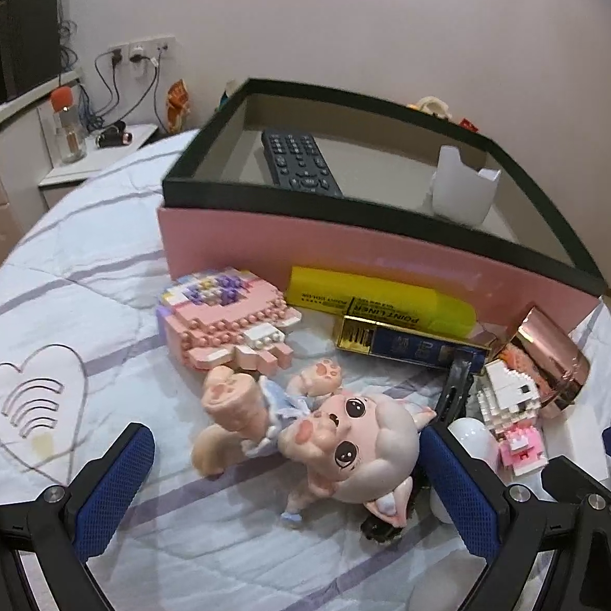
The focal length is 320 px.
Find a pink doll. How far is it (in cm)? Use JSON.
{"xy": [356, 447], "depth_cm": 9.0}
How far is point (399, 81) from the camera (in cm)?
80.0
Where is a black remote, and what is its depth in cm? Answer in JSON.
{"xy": [298, 166], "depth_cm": 21.0}
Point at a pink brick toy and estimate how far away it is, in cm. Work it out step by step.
Location: (229, 316)
Endpoints: (158, 314), (290, 326)
Size in pixels = sqrt((290 - 158)^2 + (326 - 314)^2) = 133 px
Physical size: about 5.3 cm
Distance from the camera = focal length * physical size / size in pixels = 320 * 5.3 / 133 = 12.8 cm
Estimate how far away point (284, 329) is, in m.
0.130
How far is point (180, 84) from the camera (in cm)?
77.8
